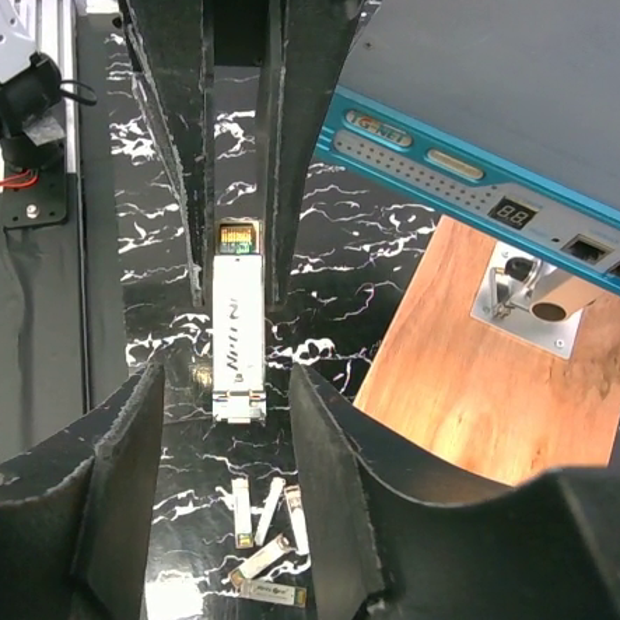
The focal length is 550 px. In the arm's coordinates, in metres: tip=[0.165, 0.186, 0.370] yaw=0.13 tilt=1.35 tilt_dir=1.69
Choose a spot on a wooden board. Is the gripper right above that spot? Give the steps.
Wooden board: at (498, 406)
Going straight down, the gripper lands at: (225, 378)
Gap right in the picture ≈ 0.261 m
Gap up in the picture ≈ 0.096 m, after correcting for the viewing angle (in raw pixels, the point is below the landing spot)
Picture right, in the arm's axes = (cos(yaw), sin(yaw)) = (cos(0.13), sin(0.13)) = (0.992, 0.130)
Picture up, in the arm's axes = (-sin(yaw), cos(yaw)) = (-0.130, 0.992)
Move = gap right × picture right + gap up × picture up = 0.261 × (0.992, 0.130) + 0.096 × (-0.130, 0.992) = (0.246, 0.129) m
Target = tip + move = (0.165, 0.186) + (0.246, 0.129) = (0.411, 0.315) m
Distance to move = √(0.246² + 0.129²) = 0.278 m
Lined up (within 0.02 m)? 0.278 ≥ 0.02, so no
